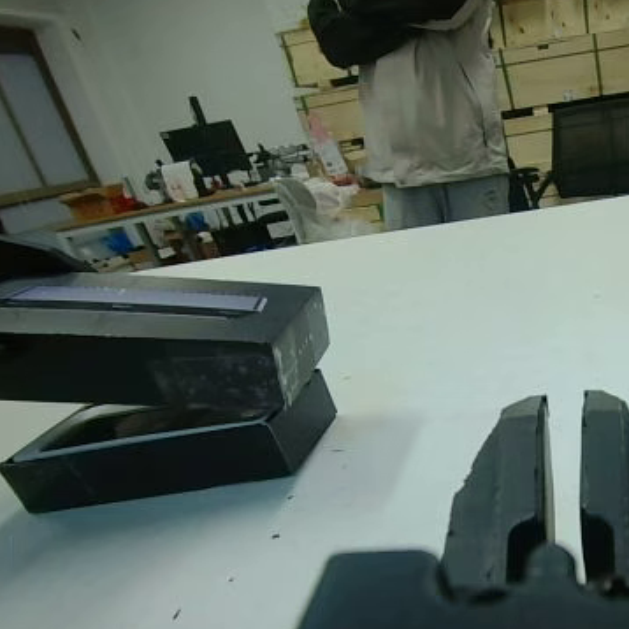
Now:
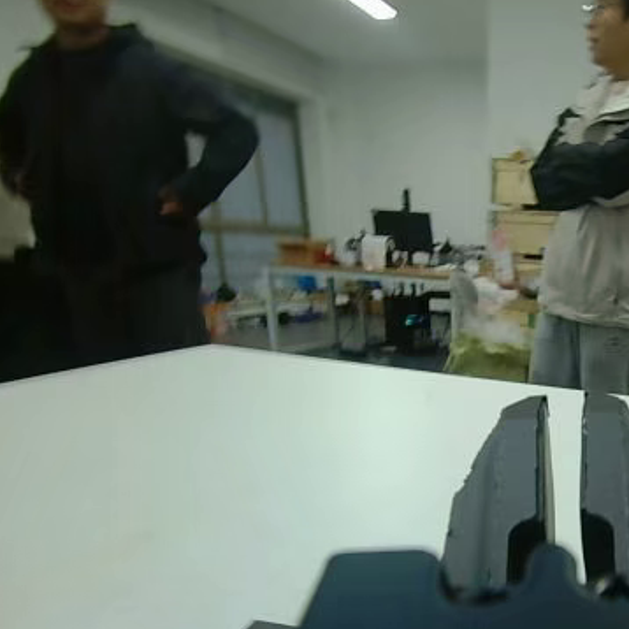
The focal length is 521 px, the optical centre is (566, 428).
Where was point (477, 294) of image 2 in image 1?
[312, 197]
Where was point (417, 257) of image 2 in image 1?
[234, 177]
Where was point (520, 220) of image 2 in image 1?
[334, 100]
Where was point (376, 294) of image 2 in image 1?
[204, 234]
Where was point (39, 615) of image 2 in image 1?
out of view
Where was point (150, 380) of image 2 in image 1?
out of view
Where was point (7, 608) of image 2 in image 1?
out of view
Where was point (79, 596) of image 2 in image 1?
out of view
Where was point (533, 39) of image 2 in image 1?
out of view
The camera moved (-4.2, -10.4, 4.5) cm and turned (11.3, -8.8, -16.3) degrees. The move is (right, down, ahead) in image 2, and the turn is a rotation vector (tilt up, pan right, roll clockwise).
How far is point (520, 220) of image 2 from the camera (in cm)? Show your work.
In image 1: (334, 100)
Lens distortion: small
With the camera's turn undone = (334, 100) rotated by (-11.3, 8.8, 16.3) degrees = (514, 205)
Parallax in y = 205 − 220 = -15 px
Pixels from centre = 205 − 428 = -223 px
Depth = (focal length × move down − pixels from centre × move ahead) ÷ parallax = (521 × (-10.4) − (-223) × 4.5) ÷ (-15) = (-5418.4 − (-1003.5)) ÷ (-15) = -4414.9 ÷ (-15) = 294.3 cm
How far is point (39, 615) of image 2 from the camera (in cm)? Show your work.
In image 1: out of view, so can't triangulate
Estimated depth ≈ 23.4 cm
